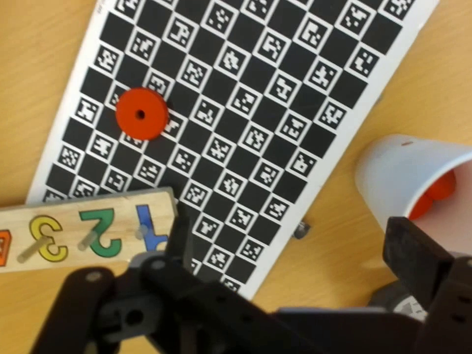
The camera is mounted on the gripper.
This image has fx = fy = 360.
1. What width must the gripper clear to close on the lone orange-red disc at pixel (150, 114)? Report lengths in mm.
About 38 millimetres across.
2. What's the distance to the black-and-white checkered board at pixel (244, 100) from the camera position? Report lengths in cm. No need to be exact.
About 26 centimetres.
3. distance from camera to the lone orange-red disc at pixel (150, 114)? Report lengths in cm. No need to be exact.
About 25 centimetres.
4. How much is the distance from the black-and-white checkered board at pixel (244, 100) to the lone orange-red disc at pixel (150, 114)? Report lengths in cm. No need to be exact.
About 7 centimetres apart.
